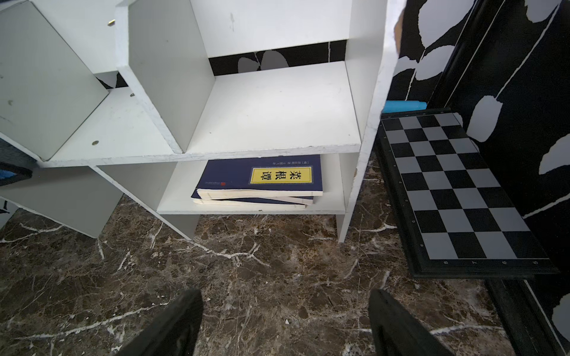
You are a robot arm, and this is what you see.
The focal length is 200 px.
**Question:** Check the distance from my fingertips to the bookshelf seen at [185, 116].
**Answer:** The fingertips are 7.9 in from the bookshelf seen at [185, 116].

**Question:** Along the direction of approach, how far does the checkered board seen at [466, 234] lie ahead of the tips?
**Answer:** 7.7 in ahead.

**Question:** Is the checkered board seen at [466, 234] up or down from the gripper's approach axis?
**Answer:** For pointing at the checkered board seen at [466, 234], the required vertical shift in the gripper frame is down.

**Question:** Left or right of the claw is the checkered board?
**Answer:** The checkered board? right.

